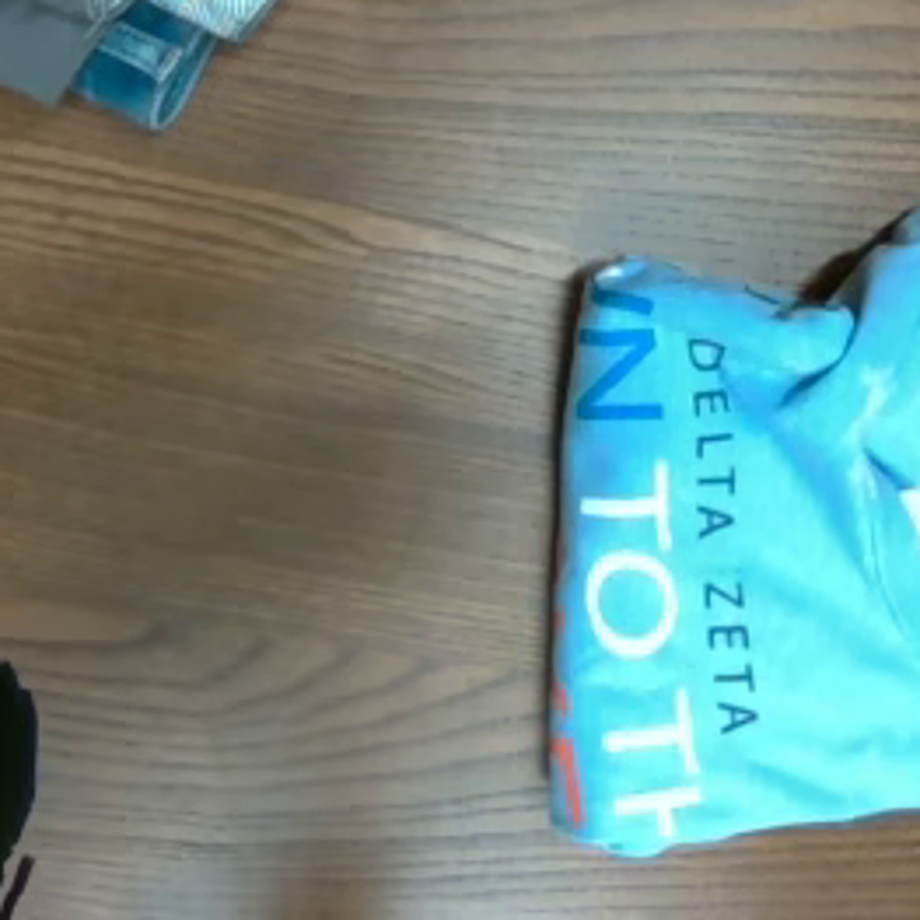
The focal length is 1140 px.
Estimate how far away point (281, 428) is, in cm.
41.9
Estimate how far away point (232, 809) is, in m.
0.42
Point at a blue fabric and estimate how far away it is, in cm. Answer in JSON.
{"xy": [858, 473], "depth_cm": 41.2}
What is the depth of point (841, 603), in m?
0.42
